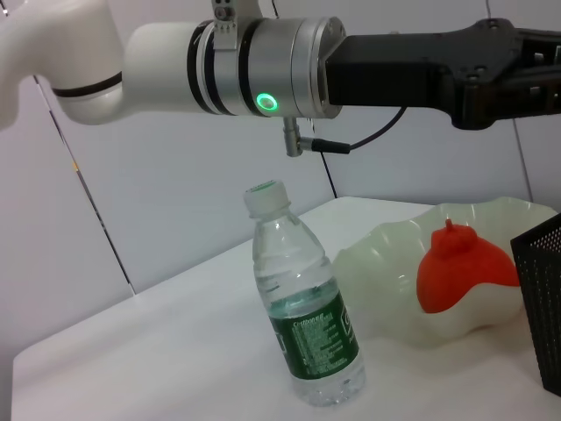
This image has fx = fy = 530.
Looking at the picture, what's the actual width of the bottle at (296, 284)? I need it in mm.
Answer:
56 millimeters
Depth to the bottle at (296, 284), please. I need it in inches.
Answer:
15.1 inches
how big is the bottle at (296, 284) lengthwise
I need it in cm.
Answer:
17.8 centimeters
